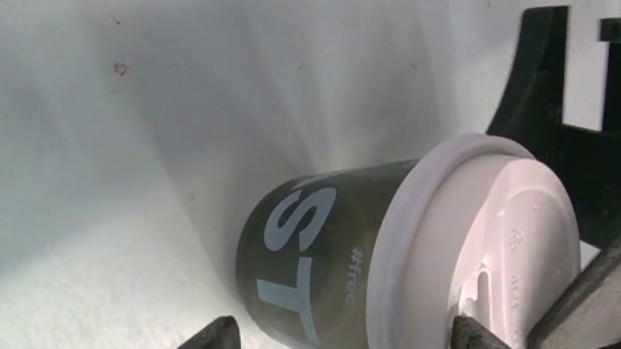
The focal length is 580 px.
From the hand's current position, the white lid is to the right.
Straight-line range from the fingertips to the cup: 0.025 metres.
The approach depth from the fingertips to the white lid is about 0.012 metres.
